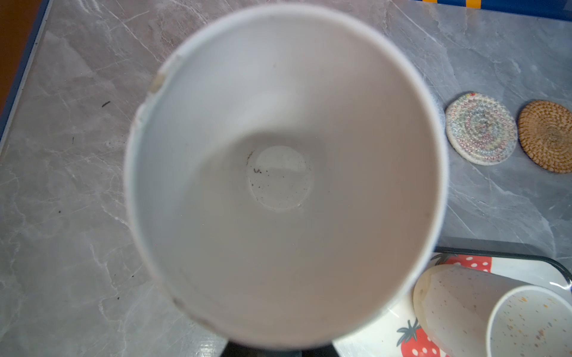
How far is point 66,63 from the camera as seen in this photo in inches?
11.16

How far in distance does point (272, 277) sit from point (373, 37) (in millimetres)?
77

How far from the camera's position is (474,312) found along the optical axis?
0.17m

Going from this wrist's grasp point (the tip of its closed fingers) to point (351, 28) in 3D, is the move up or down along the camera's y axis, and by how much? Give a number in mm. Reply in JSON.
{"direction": "up", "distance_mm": 84}

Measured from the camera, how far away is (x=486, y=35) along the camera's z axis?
13.16 inches

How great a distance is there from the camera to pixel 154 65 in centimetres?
29.0

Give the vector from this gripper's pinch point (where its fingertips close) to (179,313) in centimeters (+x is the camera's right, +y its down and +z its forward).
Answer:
(-11.5, 10.1, 14.0)

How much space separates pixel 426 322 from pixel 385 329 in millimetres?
47

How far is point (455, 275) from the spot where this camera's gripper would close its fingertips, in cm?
21.8

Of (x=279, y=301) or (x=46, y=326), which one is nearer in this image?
(x=279, y=301)

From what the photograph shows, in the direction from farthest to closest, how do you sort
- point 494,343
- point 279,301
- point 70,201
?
point 70,201
point 494,343
point 279,301

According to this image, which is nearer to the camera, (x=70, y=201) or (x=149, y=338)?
(x=149, y=338)

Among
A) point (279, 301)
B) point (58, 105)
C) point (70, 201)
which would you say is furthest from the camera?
point (58, 105)

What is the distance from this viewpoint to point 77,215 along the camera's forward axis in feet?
0.81

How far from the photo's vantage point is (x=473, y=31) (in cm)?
33.4

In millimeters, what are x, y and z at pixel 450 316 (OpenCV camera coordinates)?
(158, 122, 184)

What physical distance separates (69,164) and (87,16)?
0.21 meters

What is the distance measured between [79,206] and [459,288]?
1.406ft

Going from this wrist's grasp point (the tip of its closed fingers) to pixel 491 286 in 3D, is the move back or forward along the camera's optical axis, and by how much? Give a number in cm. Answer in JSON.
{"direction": "forward", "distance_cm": 7.8}

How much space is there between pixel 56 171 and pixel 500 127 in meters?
0.61

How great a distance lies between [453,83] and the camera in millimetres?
312

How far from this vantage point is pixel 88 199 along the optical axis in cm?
25.1

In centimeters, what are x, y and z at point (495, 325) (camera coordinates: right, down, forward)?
(23.6, 15.3, 21.8)

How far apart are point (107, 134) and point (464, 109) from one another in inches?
19.94

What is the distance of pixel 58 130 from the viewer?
26.5 cm

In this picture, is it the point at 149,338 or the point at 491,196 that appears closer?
the point at 149,338

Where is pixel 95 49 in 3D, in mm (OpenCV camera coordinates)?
(-266, -170, 290)
